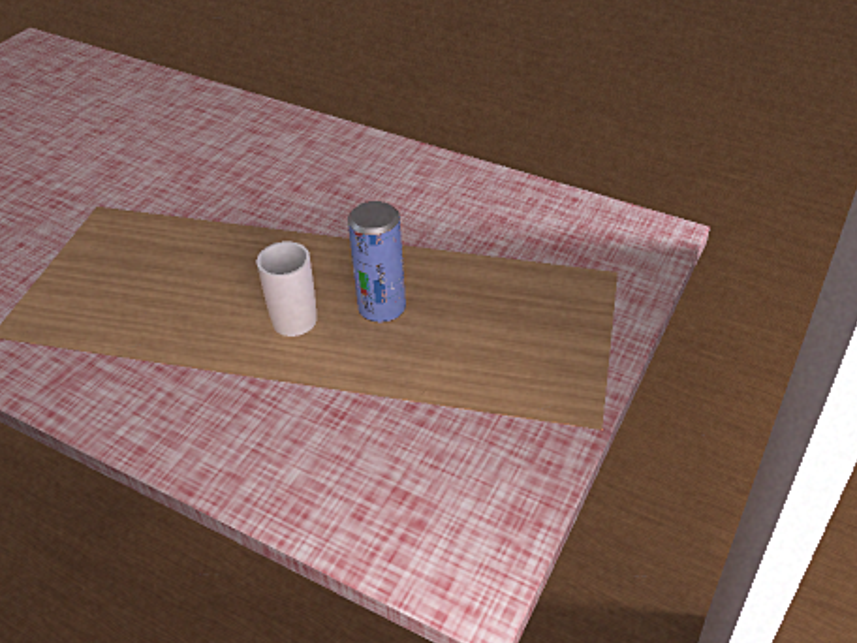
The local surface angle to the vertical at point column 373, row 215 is 90 degrees.
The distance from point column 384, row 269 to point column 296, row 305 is 4 in.
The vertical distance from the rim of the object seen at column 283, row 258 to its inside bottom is 3 in.
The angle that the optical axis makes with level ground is 46 degrees.
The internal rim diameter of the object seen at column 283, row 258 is 2 in.
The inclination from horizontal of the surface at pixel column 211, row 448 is 0 degrees.
